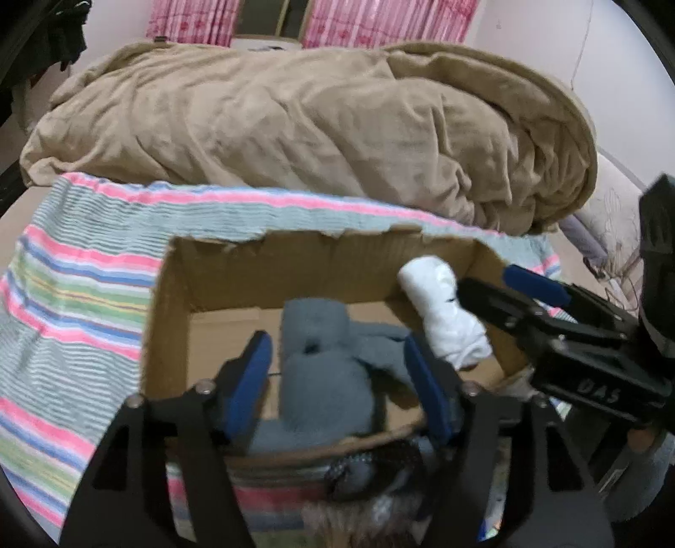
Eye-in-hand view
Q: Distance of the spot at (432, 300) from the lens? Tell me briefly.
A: The spot at (432, 300) is at a depth of 18.5 centimetres.
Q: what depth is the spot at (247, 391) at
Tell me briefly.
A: The spot at (247, 391) has a depth from the camera of 8.2 centimetres.
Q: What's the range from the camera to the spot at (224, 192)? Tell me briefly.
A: The depth of the spot at (224, 192) is 24.7 centimetres.
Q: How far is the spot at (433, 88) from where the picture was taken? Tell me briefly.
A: The estimated depth of the spot at (433, 88) from the camera is 29.8 centimetres.
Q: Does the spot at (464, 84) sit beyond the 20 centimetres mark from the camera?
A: Yes.
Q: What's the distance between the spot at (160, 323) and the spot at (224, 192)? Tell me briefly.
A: The distance of the spot at (160, 323) from the spot at (224, 192) is about 18.3 centimetres.
